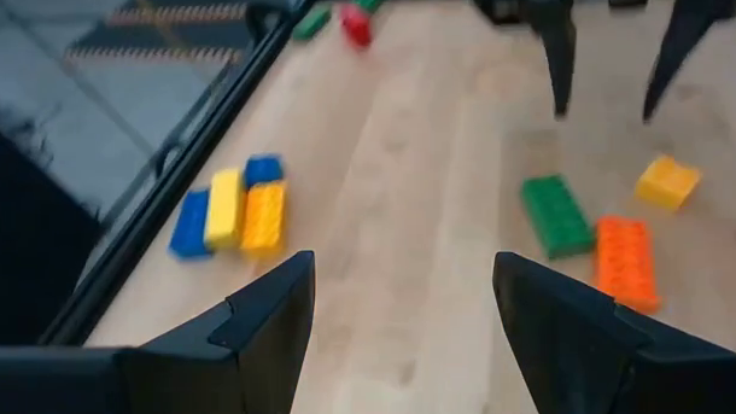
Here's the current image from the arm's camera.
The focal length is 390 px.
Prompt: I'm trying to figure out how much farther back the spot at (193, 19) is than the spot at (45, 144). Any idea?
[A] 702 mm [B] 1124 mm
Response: [A] 702 mm

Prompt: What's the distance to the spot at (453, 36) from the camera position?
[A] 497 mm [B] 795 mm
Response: [A] 497 mm

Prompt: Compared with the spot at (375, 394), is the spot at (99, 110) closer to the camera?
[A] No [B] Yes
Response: [A] No

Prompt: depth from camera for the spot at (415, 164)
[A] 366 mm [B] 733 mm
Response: [A] 366 mm

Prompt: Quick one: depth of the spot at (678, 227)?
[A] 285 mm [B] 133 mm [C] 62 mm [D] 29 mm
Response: [A] 285 mm

